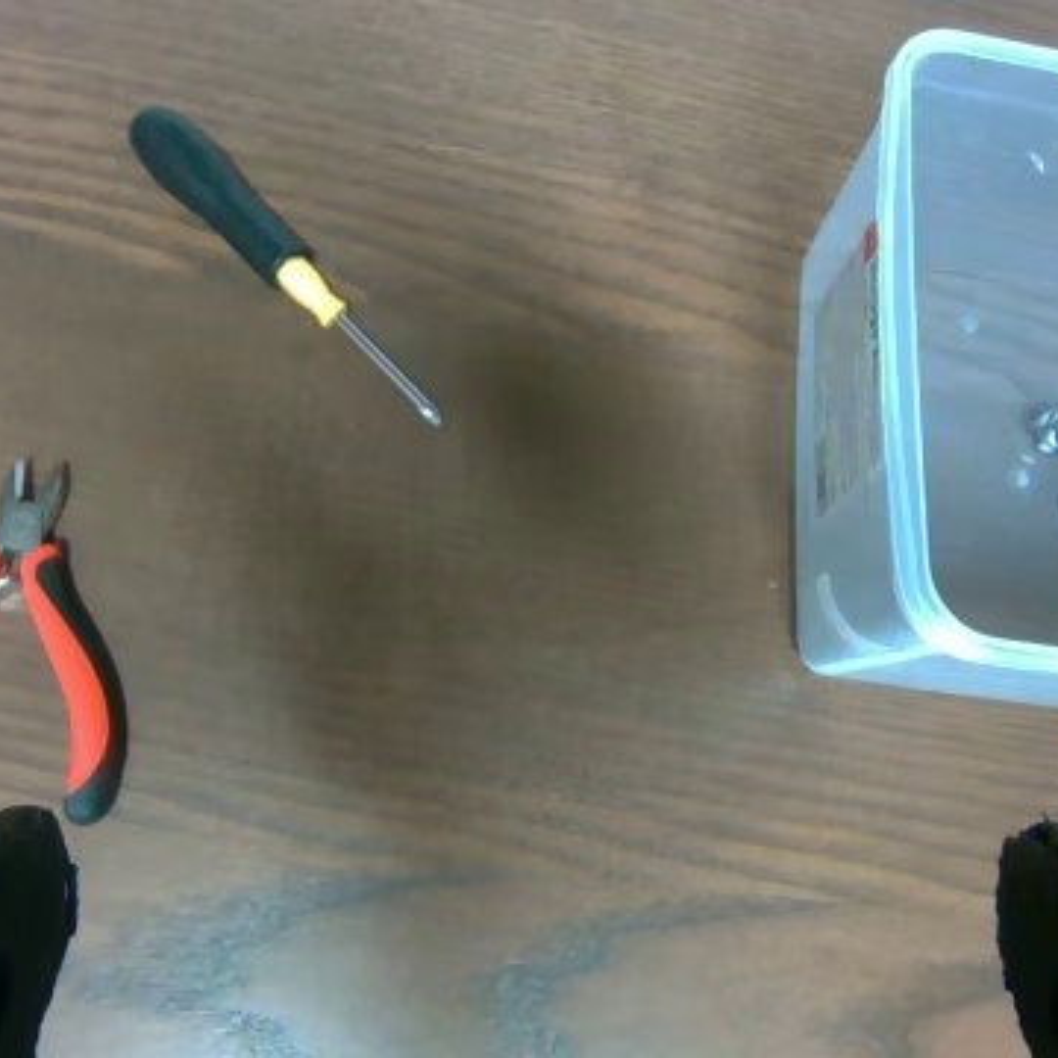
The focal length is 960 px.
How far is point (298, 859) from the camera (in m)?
0.274
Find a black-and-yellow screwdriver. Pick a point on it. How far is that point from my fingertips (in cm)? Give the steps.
Where the fingertips would meet: at (529, 868), depth ≈ 9.5 cm
Black-and-yellow screwdriver: at (195, 171), depth ≈ 32.9 cm
Forward = object depth - fingertip depth = 32.9 - 9.5 = 23.4 cm
Right of the fingertips ≈ -11.8 cm
Down from the fingertips ≈ -15.8 cm
Distance = √(forward² + right² + down²) = √(23.4² + (-11.8)² + (-15.8)²) = 30.6 cm
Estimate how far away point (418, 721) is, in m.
0.290
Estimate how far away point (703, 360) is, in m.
0.343
